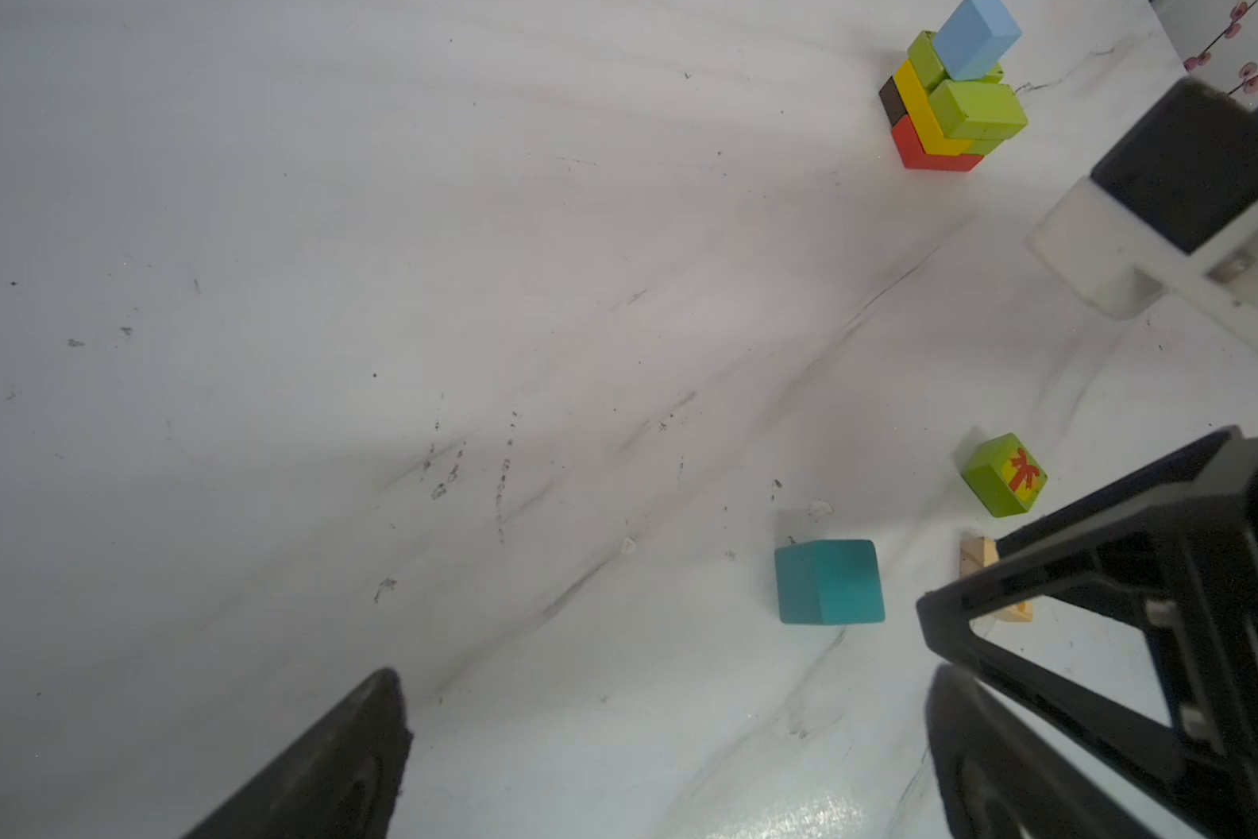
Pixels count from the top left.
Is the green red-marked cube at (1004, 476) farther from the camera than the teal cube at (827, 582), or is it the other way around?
green red-marked cube

